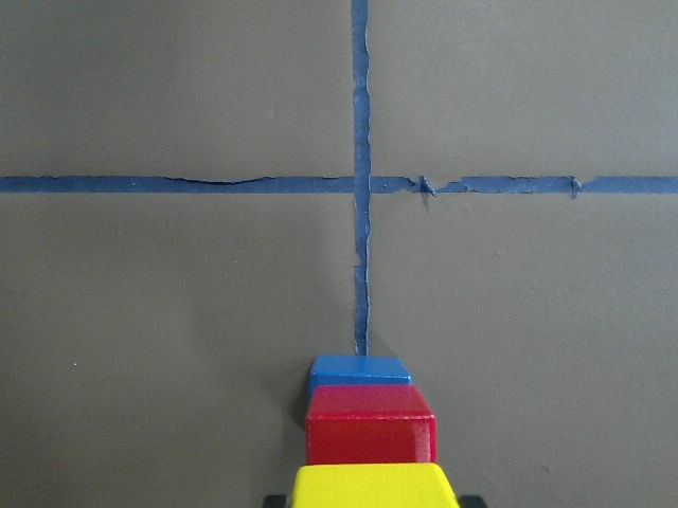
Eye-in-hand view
Point to the yellow block, then give the depth in m.
(372, 487), 0.152m
How far is point (621, 276) from me, looking through this camera (m)? Tell me briefly.
Its depth is about 0.289m.
Give me the depth of point (374, 147). Give it in m. Tell me briefly.
It's roughly 0.291m from the lens.
Need to know how much deeper point (532, 84) is than the red block @ (372, 422). Give it in m. Tell me briefly.
Roughly 0.098m farther from the camera.
